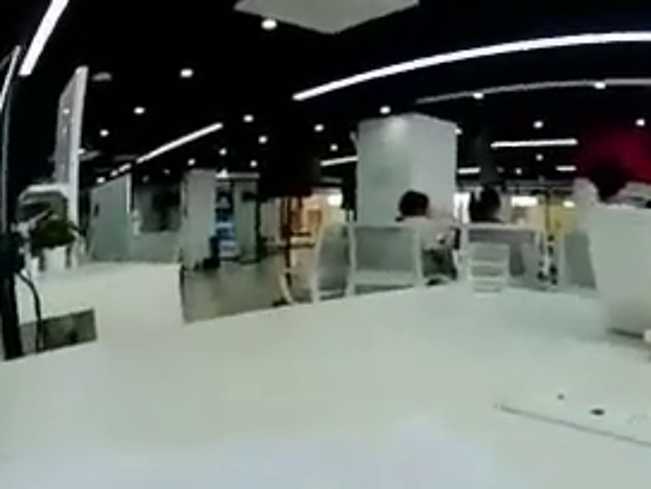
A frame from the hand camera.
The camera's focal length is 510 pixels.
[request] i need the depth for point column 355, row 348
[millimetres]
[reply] 460 millimetres
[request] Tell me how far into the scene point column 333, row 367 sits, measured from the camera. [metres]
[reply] 0.395 metres
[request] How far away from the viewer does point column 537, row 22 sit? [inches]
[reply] 143.4 inches
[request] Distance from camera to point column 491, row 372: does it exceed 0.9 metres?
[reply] No
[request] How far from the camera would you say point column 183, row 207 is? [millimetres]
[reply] 5169 millimetres
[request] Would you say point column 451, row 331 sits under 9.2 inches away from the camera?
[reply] No
